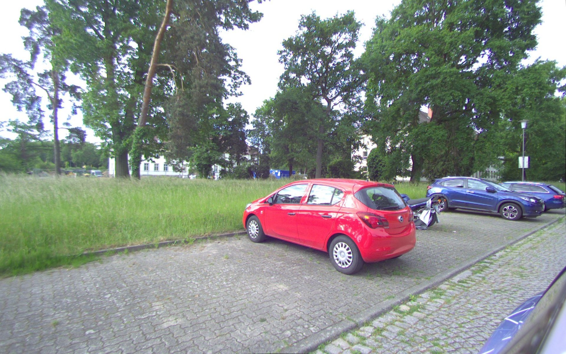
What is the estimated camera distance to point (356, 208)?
4.71 meters

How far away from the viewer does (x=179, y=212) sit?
7.96 metres

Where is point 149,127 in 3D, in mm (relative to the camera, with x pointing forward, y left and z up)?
(24804, 11019, 3735)

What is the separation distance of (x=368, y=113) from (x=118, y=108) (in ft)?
74.1

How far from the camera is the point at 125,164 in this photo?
26.7 metres

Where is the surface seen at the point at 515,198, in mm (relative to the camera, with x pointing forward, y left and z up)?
(11203, -9055, -936)

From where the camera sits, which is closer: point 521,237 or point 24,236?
point 24,236

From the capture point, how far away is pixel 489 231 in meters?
8.51

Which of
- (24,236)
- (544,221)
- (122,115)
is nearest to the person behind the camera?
(24,236)

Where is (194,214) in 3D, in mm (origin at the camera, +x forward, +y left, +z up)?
(7366, 2144, -985)

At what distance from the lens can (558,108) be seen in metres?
51.0

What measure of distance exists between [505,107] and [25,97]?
55162mm

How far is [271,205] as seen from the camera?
6.21m

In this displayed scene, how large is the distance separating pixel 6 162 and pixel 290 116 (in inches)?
3417

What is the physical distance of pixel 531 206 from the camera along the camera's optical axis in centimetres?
1087

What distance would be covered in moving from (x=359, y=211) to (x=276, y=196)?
2.10 metres

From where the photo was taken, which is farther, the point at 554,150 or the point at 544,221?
the point at 554,150

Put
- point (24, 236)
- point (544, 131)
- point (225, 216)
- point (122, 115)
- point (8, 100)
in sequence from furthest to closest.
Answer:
point (544, 131) → point (8, 100) → point (122, 115) → point (225, 216) → point (24, 236)

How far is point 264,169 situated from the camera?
170 ft

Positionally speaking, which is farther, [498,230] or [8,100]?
[8,100]

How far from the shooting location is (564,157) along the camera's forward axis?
59394mm

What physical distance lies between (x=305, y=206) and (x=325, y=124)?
2667cm

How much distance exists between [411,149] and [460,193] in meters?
19.4
